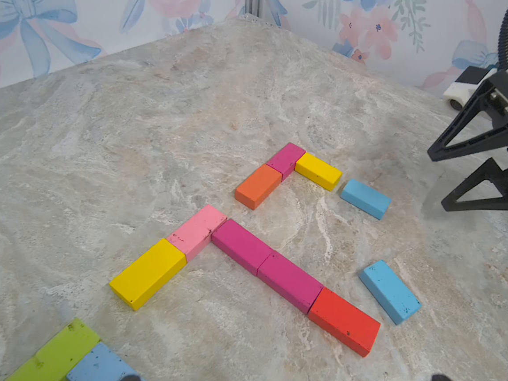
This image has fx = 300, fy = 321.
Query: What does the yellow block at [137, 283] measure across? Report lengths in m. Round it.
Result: 0.03 meters wide.
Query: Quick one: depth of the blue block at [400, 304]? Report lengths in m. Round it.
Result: The depth is 0.29 meters.
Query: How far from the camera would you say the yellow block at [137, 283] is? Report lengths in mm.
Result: Somewhere near 261 millimeters.
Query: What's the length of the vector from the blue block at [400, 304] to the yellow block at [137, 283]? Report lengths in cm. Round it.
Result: Straight line: 24 centimeters.
